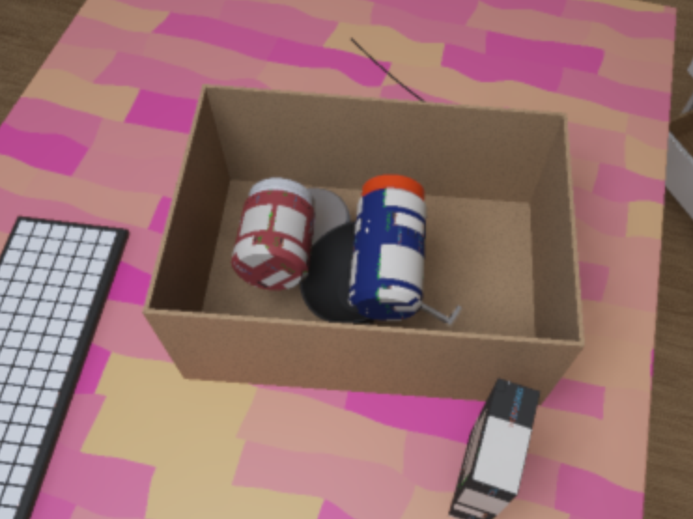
Q: For the box @ x=495, y=454 and the jar @ x=275, y=236, which is farther from the camera?
A: the jar
Q: Distance of point x=432, y=266 from the lens?
A: 83.0 centimeters
Q: How much distance separates the camera from the keyboard @ x=6, y=394?
A: 75.2 centimeters
